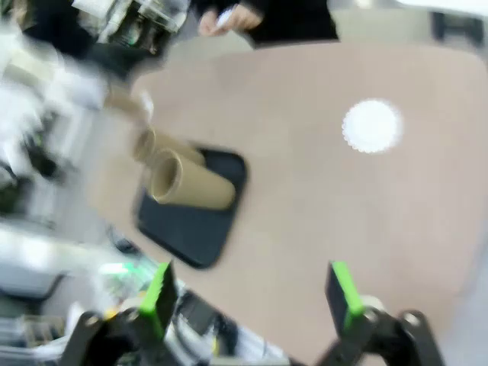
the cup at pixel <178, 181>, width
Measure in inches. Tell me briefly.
Approximately 3.1 inches.
